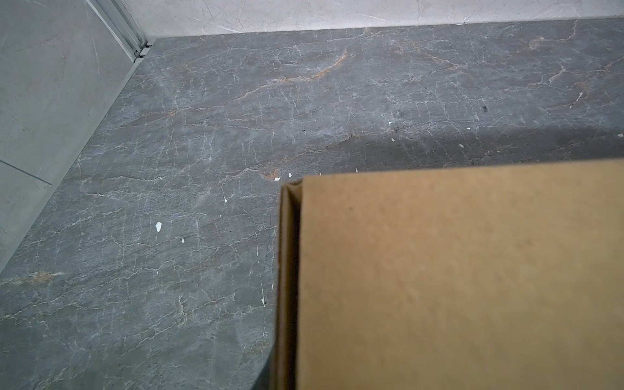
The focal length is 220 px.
<question>Is point (222, 33) farther from the camera than point (120, 217), or is it the other way around? Answer in a sentence.</question>
<answer>Point (222, 33) is the farther one.</answer>
<question>is point (112, 24) closer than 30 inches to the camera</question>
<answer>yep</answer>
<question>Is point (186, 343) in excess of 3 inches from the lens?</question>
<answer>yep</answer>
